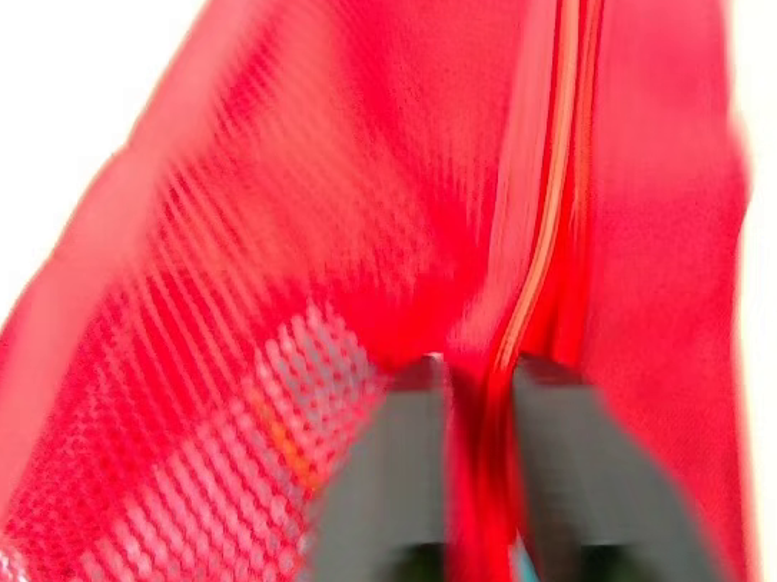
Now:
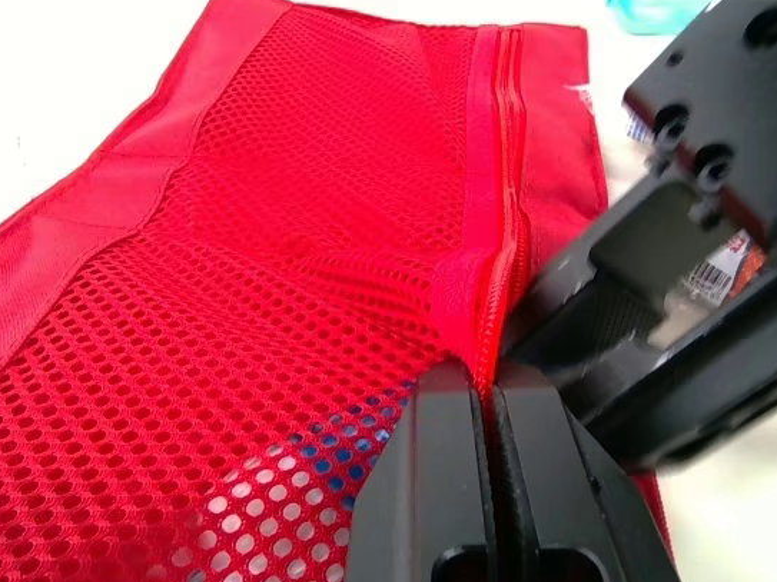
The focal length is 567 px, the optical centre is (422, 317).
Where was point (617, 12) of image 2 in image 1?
out of view
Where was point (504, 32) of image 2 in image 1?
out of view
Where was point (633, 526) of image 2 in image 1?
on the gripper
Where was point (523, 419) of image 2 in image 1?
on the gripper
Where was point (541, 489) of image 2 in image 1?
on the gripper
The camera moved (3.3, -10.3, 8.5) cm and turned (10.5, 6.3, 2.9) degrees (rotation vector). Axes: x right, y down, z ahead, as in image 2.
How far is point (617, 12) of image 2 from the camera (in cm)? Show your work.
In image 1: out of view, so can't triangulate
Depth by eye ≈ 28.5 cm
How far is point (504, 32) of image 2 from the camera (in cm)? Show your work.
In image 1: out of view, so can't triangulate
Depth by eye ≈ 21.5 cm
